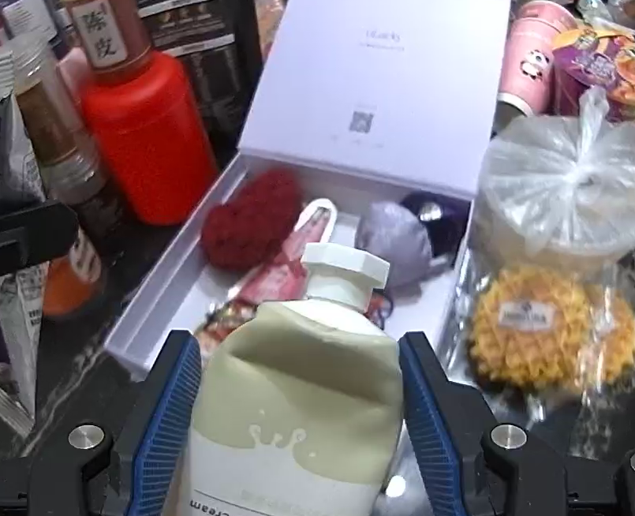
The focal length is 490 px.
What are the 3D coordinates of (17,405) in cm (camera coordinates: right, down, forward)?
(-9.8, 5.2, 13.4)

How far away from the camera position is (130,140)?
38.5 centimetres

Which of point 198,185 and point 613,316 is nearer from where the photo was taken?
point 613,316

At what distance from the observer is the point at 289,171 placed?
0.433 m

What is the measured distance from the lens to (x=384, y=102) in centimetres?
40.1

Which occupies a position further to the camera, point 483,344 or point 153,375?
point 483,344

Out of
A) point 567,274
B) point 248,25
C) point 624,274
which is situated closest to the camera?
point 567,274

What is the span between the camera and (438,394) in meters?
0.093

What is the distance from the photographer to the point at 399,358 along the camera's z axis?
110 millimetres

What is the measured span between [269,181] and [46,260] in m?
0.289

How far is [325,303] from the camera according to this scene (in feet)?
0.359

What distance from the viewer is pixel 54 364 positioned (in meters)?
0.388

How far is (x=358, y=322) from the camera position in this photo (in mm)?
108

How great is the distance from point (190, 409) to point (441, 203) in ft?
0.991

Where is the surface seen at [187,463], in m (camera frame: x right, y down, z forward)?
(-0.030, 0.048, 0.103)

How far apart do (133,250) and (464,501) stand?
0.445 m

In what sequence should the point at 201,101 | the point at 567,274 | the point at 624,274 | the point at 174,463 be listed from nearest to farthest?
the point at 174,463 → the point at 567,274 → the point at 624,274 → the point at 201,101

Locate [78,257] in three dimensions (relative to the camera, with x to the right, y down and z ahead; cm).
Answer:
(-20.8, 0.3, 38.9)

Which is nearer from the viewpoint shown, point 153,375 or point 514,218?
point 153,375

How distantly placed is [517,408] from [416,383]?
271mm

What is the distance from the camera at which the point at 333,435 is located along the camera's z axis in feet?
0.342

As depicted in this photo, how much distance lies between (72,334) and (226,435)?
0.368 m

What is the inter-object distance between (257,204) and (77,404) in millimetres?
232
